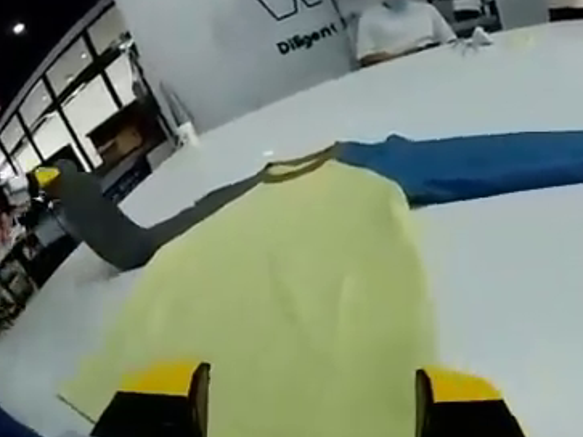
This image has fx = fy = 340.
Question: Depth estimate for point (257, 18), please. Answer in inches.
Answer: approximately 98.3 in

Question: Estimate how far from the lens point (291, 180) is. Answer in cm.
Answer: approximately 47.8 cm

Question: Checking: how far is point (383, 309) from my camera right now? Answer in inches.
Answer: approximately 8.7 in

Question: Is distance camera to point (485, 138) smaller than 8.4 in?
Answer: no

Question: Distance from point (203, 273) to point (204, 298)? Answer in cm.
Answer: approximately 4.7 cm

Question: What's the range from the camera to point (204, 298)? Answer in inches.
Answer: approximately 12.8 in

